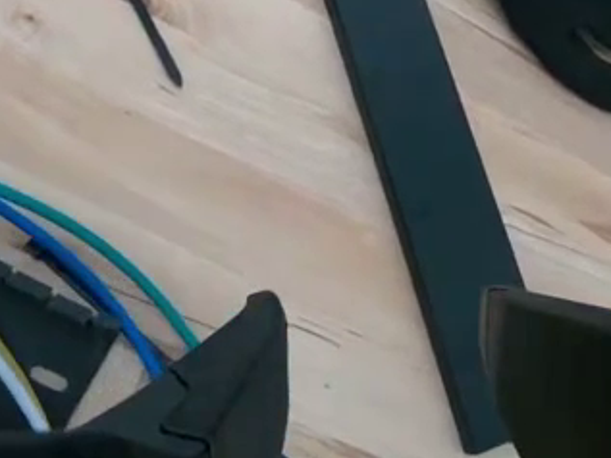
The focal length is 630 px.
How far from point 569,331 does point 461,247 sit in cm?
20.8

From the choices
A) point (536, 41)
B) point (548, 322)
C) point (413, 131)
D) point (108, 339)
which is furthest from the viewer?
point (536, 41)

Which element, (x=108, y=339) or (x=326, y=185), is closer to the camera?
(x=108, y=339)

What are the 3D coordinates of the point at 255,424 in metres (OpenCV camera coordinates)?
(-0.006, 0.024, 0.077)

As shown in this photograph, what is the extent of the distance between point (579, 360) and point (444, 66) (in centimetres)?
24.8

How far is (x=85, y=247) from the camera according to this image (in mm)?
243

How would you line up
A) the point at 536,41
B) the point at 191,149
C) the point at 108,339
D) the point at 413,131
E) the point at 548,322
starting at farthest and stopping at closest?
the point at 536,41, the point at 413,131, the point at 191,149, the point at 108,339, the point at 548,322

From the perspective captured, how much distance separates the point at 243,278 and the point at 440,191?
9.9 centimetres

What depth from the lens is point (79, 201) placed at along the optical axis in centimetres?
24.7

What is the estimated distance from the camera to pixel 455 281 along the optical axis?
277mm

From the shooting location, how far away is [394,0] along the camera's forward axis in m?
0.30

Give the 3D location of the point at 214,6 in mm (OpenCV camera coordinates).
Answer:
(-41, -102, 284)

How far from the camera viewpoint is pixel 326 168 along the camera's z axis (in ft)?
0.92

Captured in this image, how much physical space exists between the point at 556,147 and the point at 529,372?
26.0 cm

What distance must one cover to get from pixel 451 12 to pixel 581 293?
15.9 centimetres

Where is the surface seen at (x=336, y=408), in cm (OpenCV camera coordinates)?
(1.3, 7.3, 25.5)

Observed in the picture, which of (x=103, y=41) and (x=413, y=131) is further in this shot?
(x=413, y=131)

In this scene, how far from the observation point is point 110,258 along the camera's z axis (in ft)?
0.79

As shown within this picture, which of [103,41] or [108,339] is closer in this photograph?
[108,339]

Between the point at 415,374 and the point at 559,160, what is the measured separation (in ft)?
0.46

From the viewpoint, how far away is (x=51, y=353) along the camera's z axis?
231 millimetres

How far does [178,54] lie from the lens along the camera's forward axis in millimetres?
273

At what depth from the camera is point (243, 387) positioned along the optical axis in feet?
0.23
